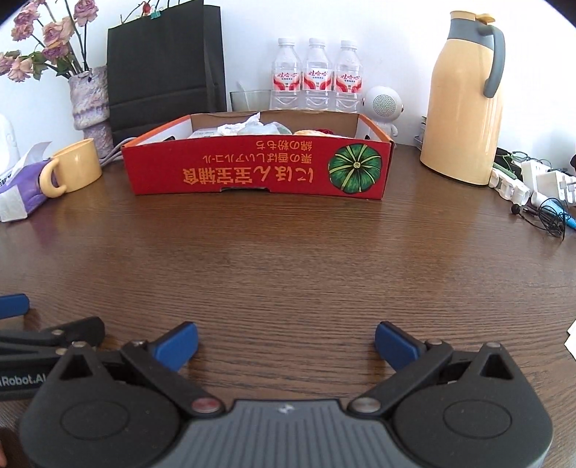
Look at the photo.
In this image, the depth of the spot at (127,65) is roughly 43.1 cm.
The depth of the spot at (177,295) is 18.1 cm.
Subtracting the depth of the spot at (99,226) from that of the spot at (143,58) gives 15.7 cm.
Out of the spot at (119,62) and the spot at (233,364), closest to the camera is the spot at (233,364).
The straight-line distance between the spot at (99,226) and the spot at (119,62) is 42.8 cm.
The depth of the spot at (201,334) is 15.3 cm.
